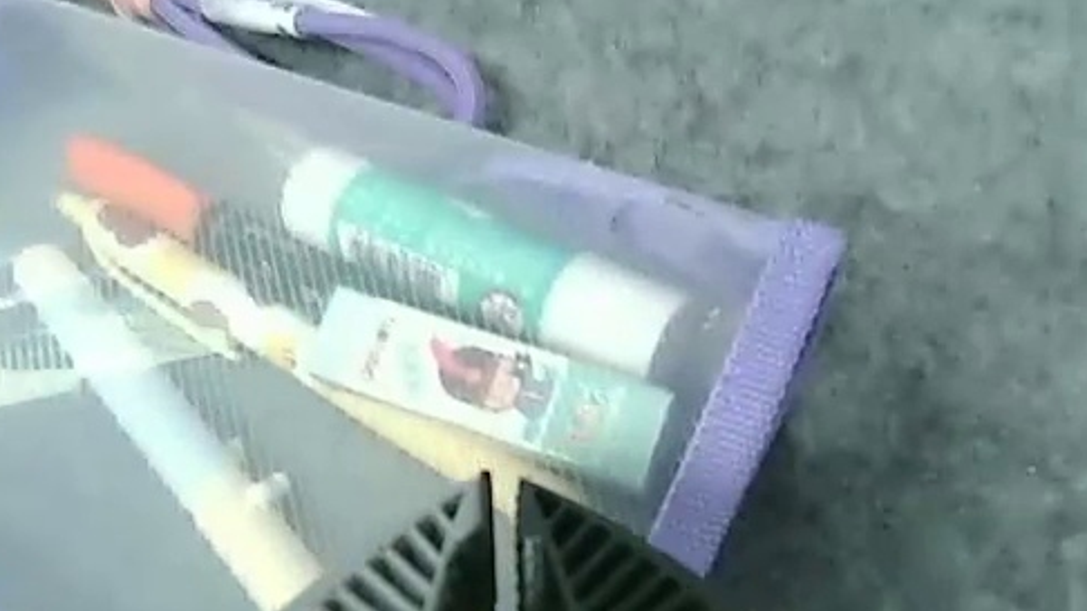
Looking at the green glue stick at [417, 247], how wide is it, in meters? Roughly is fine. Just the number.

0.02

